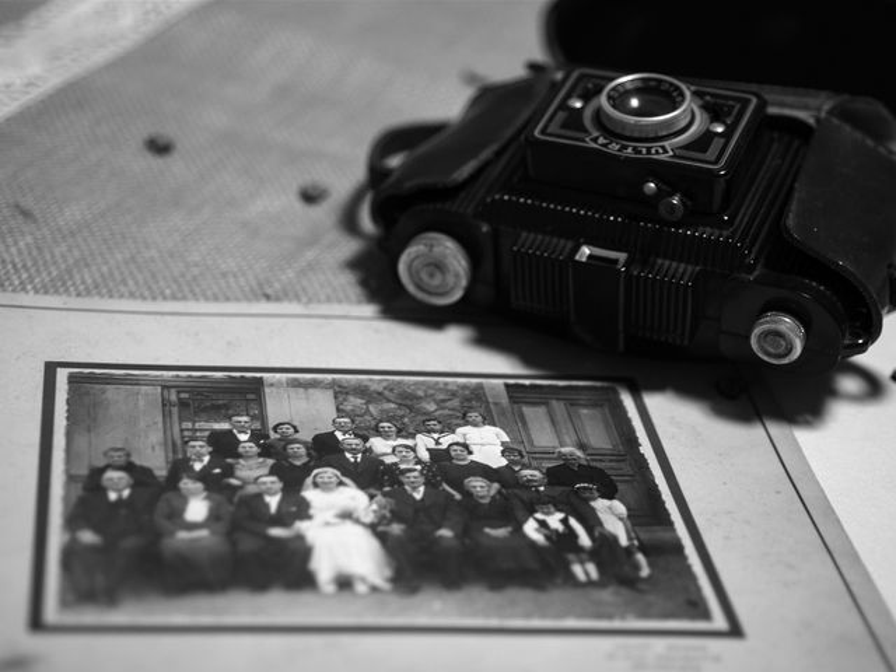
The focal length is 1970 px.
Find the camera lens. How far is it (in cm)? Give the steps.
Position in the image: (646, 105)
Edge pixels: (598, 105), (690, 105)
Apparent size = 690 - 598 = 92 px
True size ≈ 2.8 cm
Depth = focal length · true size / apparent size = 1970 · 2.8 / 92 = 60.0 cm
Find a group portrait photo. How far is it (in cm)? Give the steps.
Position in the image: (363, 503)
Edge pixels: (44, 486), (699, 531)
Apparent size = √((699 - 44)² + (531 - 486)²) = 657 px
True size ≈ 19.0 cm
Depth = focal length · true size / apparent size = 1970 · 19.0 / 657 = 57.0 cm
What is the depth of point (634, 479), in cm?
59.3
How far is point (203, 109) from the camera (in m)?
0.767
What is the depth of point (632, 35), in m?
0.736
